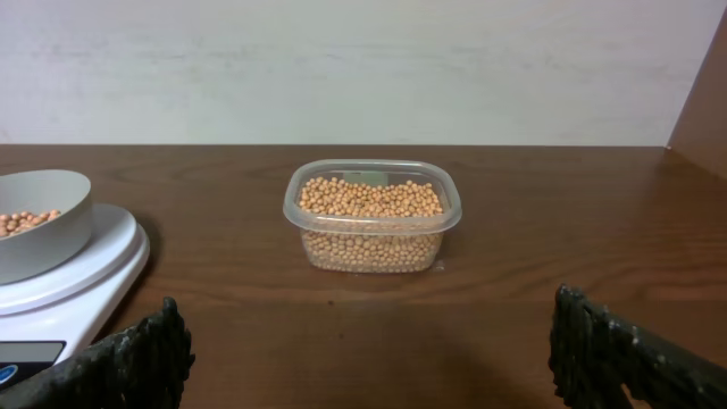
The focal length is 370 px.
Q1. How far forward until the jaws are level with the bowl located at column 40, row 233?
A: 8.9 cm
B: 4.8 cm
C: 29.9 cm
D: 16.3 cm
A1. D

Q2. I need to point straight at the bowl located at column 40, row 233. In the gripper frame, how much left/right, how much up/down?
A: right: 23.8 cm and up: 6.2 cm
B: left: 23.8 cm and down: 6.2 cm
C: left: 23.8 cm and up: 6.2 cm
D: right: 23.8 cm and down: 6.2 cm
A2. B

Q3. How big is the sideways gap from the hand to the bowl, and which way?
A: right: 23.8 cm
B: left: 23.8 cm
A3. B

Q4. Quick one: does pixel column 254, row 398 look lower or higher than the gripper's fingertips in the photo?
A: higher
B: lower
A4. B

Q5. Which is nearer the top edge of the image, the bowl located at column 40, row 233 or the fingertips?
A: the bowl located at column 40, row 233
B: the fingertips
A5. A

